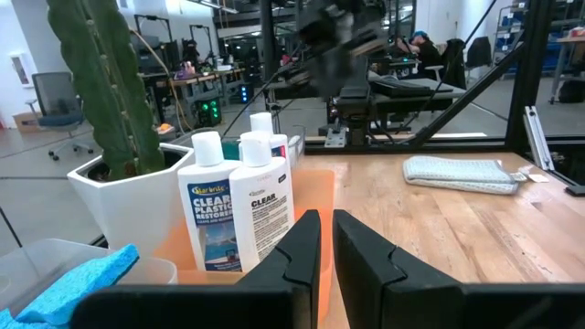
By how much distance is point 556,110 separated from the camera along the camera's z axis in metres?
3.949

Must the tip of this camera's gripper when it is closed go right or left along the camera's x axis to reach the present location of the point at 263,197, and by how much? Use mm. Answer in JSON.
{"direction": "left", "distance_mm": 39}

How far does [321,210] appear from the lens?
48.7cm

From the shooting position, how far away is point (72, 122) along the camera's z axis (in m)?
3.705

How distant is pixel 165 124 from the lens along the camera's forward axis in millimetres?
4031

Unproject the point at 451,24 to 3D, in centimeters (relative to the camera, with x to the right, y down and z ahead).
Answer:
(227.3, -208.3, 426.9)

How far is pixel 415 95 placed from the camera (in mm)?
1081

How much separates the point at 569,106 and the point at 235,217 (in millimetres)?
5455

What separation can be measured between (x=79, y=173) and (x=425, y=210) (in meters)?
0.475

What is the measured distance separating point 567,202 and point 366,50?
1.278ft

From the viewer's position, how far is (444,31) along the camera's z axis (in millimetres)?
4317

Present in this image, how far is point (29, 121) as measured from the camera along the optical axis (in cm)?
455.9

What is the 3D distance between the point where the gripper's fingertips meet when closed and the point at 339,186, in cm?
46.7

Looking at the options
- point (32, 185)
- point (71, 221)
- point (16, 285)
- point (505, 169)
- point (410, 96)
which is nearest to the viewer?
point (16, 285)

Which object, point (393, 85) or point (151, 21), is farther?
point (151, 21)

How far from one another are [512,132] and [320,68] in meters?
0.500

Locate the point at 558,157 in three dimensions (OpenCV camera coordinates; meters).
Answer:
(0.593, -0.022, 0.660)

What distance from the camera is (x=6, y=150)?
4172 millimetres

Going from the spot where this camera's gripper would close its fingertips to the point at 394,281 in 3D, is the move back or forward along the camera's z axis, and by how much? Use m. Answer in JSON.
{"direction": "back", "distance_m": 0.051}

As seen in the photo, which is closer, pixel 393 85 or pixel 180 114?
pixel 393 85

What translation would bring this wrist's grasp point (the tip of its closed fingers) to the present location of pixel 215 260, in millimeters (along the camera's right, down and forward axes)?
(-93, 79, 198)

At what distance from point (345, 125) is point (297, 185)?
0.351m

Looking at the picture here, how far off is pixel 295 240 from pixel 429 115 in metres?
1.168

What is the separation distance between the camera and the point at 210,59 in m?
4.695

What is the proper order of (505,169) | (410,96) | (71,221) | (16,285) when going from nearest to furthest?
(16,285) → (505,169) → (410,96) → (71,221)

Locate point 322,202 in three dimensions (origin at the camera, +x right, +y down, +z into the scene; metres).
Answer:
(0.045, 0.058, 0.486)

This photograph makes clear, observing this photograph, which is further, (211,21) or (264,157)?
(211,21)
